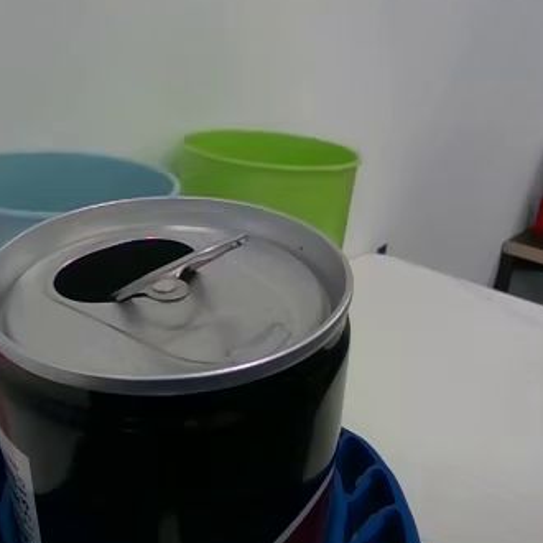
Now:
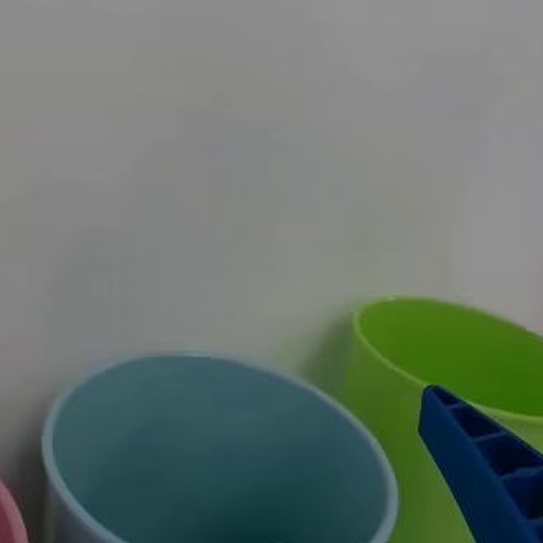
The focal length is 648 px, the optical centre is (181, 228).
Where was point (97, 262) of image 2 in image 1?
out of view
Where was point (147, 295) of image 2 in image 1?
[2, 105]
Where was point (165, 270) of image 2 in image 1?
[14, 86]
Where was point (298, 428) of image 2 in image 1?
[127, 190]
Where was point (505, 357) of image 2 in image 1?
[306, 162]
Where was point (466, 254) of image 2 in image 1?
[281, 100]
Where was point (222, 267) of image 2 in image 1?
[62, 88]
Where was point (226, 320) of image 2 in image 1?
[73, 134]
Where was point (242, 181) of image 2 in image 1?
[67, 17]
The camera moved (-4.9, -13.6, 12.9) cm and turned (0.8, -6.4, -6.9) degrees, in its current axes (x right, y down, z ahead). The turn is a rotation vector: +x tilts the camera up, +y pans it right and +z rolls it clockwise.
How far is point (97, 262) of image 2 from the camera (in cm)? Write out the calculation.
Match in image 1: out of view, so can't triangulate
Depth by eye ≈ 34.2 cm
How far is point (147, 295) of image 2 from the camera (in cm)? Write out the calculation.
Match in image 1: (2, 105)
Lens distortion: small
With the camera's turn undone = (2, 105) rotated by (-0.8, 6.4, 6.9) degrees = (93, 101)
Shift in y = 101 - 295 = -194 px
Pixels from centre = 101 - 228 = -127 px
Depth = (focal length × move down - pixels from centre × move ahead) / shift = (648 × (-13.6) - (-127) × 12.9) / (-194) = (-8812.8 - (-1638.3)) / (-194) = -7174.5 / (-194) = 37.0 cm
